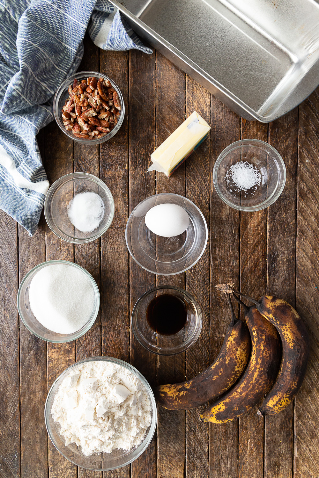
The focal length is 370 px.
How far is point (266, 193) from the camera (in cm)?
50.0
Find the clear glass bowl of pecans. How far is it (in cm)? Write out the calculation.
Pixel: (88, 107)
Edge pixels: (73, 75), (105, 140)
Apparent size = sqrt((105 - 73)**2 + (140 - 75)**2) = 72 px
Actual size ~ 9.2 cm
Distance = focal length * actual size / apparent size = 370 * 9.2 / 72 = 47.3 cm
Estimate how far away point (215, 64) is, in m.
0.497
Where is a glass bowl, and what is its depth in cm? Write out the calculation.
Pixel: (104, 457)
Edge pixels: (44, 411), (149, 443)
Apparent size = sqrt((149 - 44)**2 + (443 - 411)**2) = 110 px
Actual size ~ 14.0 cm
Distance = focal length * actual size / apparent size = 370 * 14.0 / 110 = 47.1 cm
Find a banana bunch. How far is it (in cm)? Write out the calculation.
Pixel: (258, 371)
Edge pixels: (168, 408), (300, 318)
Apparent size = sqrt((300 - 168)**2 + (408 - 318)**2) = 160 px
Actual size ~ 19.8 cm
Distance = focal length * actual size / apparent size = 370 * 19.8 / 160 = 45.8 cm
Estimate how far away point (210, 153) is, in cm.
50.5
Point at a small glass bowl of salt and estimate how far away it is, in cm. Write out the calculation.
Pixel: (249, 175)
Edge pixels: (214, 186), (283, 163)
Apparent size = sqrt((283 - 214)**2 + (186 - 163)**2) = 73 px
Actual size ~ 9.7 cm
Distance = focal length * actual size / apparent size = 370 * 9.7 / 73 = 49.2 cm
